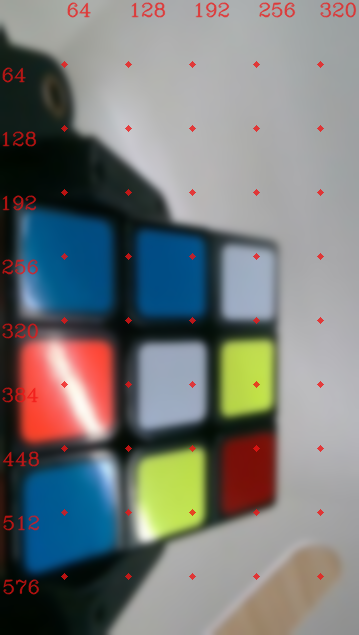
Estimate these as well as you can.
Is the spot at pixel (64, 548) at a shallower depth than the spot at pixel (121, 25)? yep
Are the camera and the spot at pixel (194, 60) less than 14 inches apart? yep
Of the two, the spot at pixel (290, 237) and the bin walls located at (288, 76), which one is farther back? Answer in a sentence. My answer is the spot at pixel (290, 237).
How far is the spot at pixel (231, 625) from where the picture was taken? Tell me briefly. Approximately 12.1 inches.
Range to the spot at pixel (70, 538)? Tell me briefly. Around 2.9 inches.
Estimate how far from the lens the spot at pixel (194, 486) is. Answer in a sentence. The spot at pixel (194, 486) sits about 3.5 inches away.
